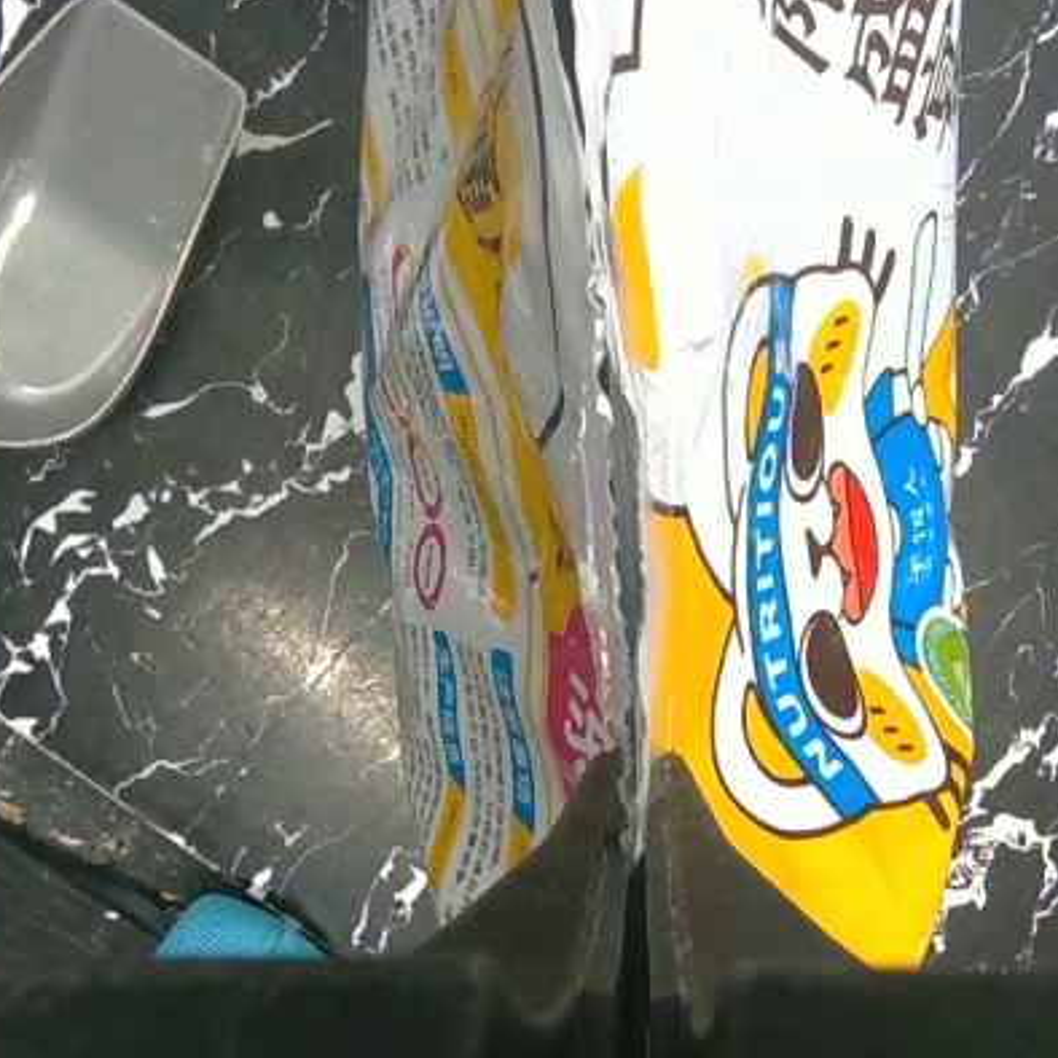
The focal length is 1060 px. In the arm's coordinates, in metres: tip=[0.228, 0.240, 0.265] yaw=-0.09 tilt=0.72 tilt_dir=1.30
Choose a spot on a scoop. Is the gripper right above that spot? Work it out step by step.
Scoop: pixel (14, 275)
Going straight down, the gripper lands at: (540, 587)
Gap right in the image ≈ -0.170 m
Gap up in the image ≈ 0.106 m
Image right, in the arm's axes = (cos(yaw), sin(yaw)) = (cos(-0.09), sin(-0.09)) = (0.996, -0.090)
Image up, in the arm's axes = (-sin(yaw), cos(yaw)) = (0.090, 0.996)
Move = gap right × image right + gap up × image up = -0.170 × (0.996, -0.090) + 0.106 × (0.090, 0.996) = (-0.160, 0.121) m
Target = tip + move = (0.228, 0.240) + (-0.160, 0.121) = (0.068, 0.361) m
Length of the move = √((-0.160)² + 0.121²) = 0.201 m
Lined up (within 0.02 m)? 0.201 ≥ 0.02, so no
